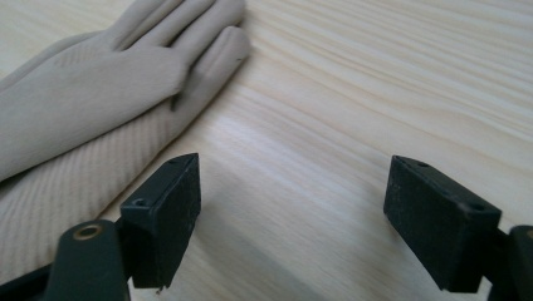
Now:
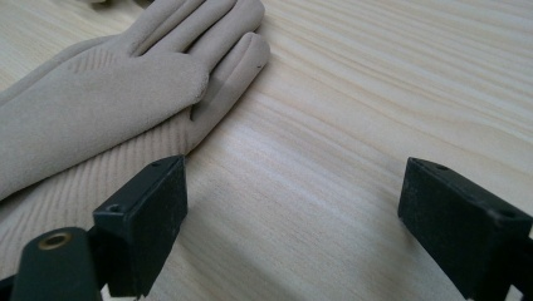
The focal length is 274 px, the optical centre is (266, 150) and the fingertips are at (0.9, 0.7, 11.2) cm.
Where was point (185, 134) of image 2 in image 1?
[166, 124]
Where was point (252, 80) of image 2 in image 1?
[232, 73]
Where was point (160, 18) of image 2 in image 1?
[143, 13]
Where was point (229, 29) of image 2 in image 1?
[210, 23]
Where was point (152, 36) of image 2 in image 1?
[136, 32]
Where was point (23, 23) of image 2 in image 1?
[13, 20]
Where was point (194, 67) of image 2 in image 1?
[172, 60]
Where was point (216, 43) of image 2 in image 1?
[197, 37]
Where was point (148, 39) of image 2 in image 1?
[132, 34]
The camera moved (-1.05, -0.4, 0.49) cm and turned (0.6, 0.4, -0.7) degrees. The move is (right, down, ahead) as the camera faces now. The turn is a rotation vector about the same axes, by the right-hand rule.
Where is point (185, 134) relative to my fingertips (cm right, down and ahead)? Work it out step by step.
Match in image 1: (166, 124)
Lens distortion: small
With the camera's turn undone = (166, 124) rotated by (-0.6, -0.4, 0.7) degrees = (164, 126)
Disparity in x = 164 - 185 = -21 px
Pixels from centre = 164 - 266 = -102 px
Depth = (focal length · move right - pixels from centre · move ahead) / disparity = (274 · (-1.05) - (-102) · 0.49) / (-21) = (-287.7 - (-49.98)) / (-21) = -237.72 / (-21) = 11.3 cm
Right of the camera = (x - centre x) · depth / focal length = (185 - 266) · 11.3 / 274 = -3.3 cm
Down from the camera = (y - centre y) · depth / focal length = (134 - 150) · 11.3 / 274 = -0.7 cm
From the fingertips = (right, down, depth) - fingertips = (-3.3, -0.7, 11.3) - (0.9, 0.7, 11.2) = (-4.2, -1.4, 0.1) cm
Is that point where the fingertips would close? maybe
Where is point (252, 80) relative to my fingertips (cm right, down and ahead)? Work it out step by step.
Match in image 1: (232, 73)
Lens distortion: small
With the camera's turn undone = (232, 73) rotated by (-0.6, -0.4, 0.7) degrees = (231, 76)
Disparity in x = 231 - 252 = -21 px
Pixels from centre = 231 - 266 = -35 px
Depth = (focal length · move right - pixels from centre · move ahead) / disparity = (274 · (-1.05) - (-35) · 0.49) / (-21) = (-287.7 - (-17.15)) / (-21) = -270.55 / (-21) = 12.9 cm
Right of the camera = (x - centre x) · depth / focal length = (252 - 266) · 12.9 / 274 = -0.7 cm
Down from the camera = (y - centre y) · depth / focal length = (80 - 150) · 12.9 / 274 = -3.3 cm
From the fingertips = (right, down, depth) - fingertips = (-0.7, -3.3, 12.9) - (0.9, 0.7, 11.2) = (-1.6, -4.0, 1.7) cm
Is that point where the fingertips would close? no
